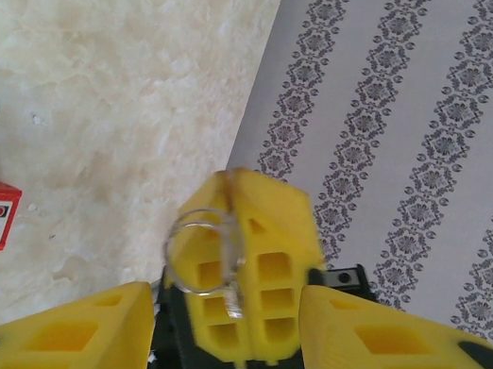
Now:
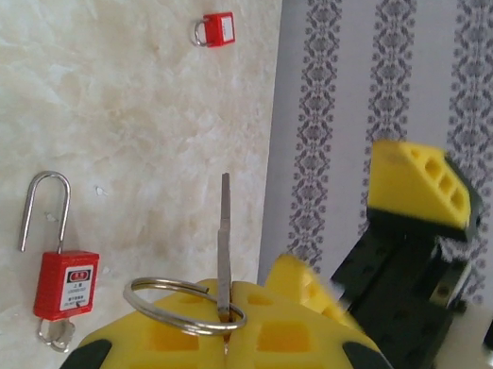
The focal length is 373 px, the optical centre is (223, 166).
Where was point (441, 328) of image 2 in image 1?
moved
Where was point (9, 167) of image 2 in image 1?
out of view
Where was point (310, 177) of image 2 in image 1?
[279, 148]
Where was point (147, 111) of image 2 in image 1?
[113, 41]
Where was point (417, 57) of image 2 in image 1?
[418, 49]
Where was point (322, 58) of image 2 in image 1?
[323, 26]
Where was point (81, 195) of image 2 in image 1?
[12, 121]
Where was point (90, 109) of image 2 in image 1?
[39, 22]
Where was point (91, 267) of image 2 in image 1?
[9, 204]
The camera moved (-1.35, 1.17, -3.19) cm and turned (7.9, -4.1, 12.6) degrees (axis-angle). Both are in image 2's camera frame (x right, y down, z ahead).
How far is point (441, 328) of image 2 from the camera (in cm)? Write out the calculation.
Same point in image 1: it moved, so can't triangulate
Estimated depth ≈ 18.1 cm
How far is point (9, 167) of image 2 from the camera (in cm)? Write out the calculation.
Same point in image 1: out of view, so can't triangulate
Estimated depth ≈ 24.1 cm
